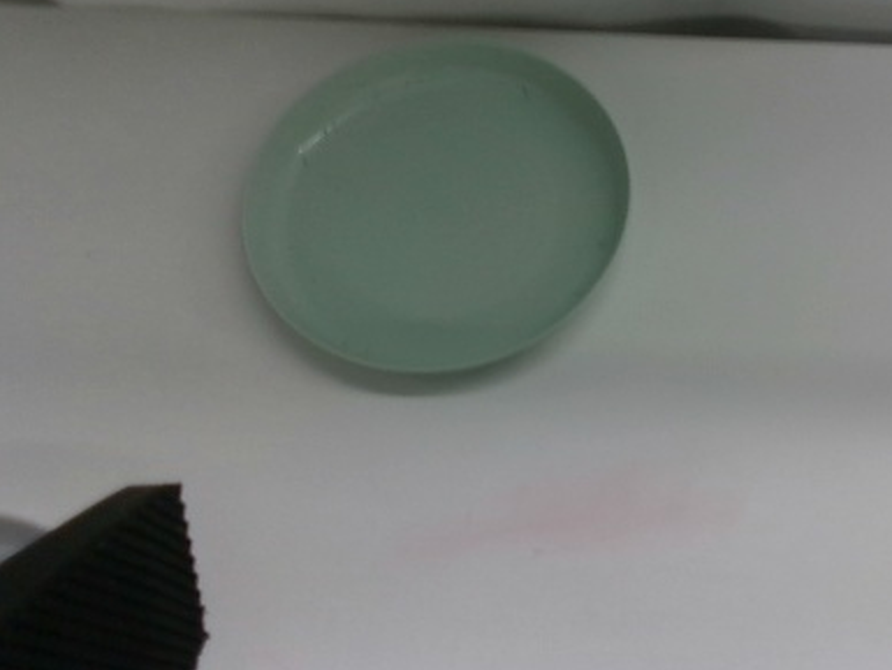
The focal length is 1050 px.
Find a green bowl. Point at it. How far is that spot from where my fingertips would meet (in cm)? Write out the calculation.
Where the fingertips would meet: at (649, 550), depth ≈ 11.9 cm
Green bowl: at (434, 219), depth ≈ 53.5 cm
Ahead = object depth - fingertip depth = 53.5 - 11.9 = 41.6 cm
Right of the fingertips ≈ -8.7 cm
Down from the fingertips ≈ -5.8 cm
Total distance = sqrt(ahead^2 + right^2 + down^2) = sqrt(41.6^2 + (-8.7)^2 + (-5.8)^2) = 42.9 cm
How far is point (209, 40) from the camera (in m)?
0.60
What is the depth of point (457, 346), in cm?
49.0
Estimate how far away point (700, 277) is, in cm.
50.5
